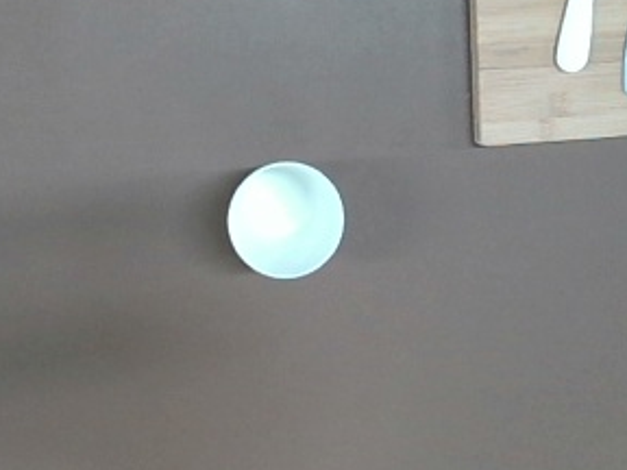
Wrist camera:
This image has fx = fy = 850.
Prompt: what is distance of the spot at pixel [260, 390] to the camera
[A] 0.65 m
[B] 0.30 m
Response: A

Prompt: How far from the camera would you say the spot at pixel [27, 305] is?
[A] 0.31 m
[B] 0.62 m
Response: B

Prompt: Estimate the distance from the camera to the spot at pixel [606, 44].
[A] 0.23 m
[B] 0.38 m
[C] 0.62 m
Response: C

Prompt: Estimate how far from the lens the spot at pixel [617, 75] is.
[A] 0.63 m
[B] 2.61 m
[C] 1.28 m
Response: A

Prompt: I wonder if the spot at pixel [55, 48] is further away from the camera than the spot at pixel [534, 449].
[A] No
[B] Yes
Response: A

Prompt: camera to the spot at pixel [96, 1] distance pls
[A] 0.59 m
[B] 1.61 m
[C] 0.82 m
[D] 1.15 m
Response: A

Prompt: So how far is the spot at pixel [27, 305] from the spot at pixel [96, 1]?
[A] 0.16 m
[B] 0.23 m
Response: B

